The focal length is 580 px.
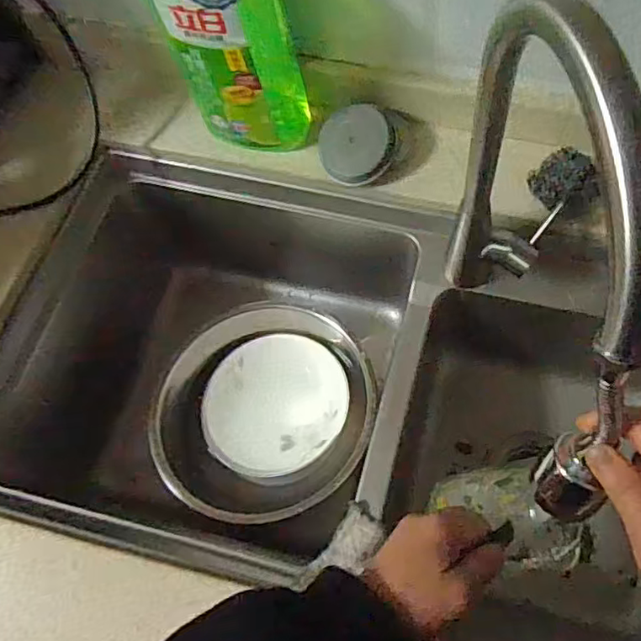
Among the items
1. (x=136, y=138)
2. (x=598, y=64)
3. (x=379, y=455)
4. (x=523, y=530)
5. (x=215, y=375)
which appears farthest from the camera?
(x=215, y=375)

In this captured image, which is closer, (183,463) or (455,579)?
(455,579)

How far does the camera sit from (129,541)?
507 mm

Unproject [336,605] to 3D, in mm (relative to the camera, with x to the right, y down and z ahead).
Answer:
(14, 209, 428)

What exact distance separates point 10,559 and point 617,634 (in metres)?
0.477

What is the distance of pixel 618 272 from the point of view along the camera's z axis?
227 mm

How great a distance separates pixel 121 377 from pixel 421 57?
495 mm

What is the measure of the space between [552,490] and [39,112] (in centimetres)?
63.4

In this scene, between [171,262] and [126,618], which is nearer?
[126,618]

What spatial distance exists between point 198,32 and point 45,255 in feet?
0.916

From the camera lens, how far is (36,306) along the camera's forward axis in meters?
0.629

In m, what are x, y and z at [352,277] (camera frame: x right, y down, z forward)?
(0.046, -0.059, 0.782)

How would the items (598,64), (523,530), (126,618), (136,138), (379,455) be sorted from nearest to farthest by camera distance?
(598,64), (523,530), (126,618), (379,455), (136,138)

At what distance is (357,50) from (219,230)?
0.903ft

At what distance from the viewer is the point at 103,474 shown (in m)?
0.713

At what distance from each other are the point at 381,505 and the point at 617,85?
400 mm

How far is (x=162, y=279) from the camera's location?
0.740 m

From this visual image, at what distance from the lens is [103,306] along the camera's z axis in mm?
695

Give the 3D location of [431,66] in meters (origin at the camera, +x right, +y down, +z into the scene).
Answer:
(0.111, -0.248, 0.554)

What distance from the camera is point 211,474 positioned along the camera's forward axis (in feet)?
2.238

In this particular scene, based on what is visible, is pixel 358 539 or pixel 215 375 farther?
pixel 215 375

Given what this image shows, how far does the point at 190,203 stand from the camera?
71.6cm

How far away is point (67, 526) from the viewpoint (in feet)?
1.691
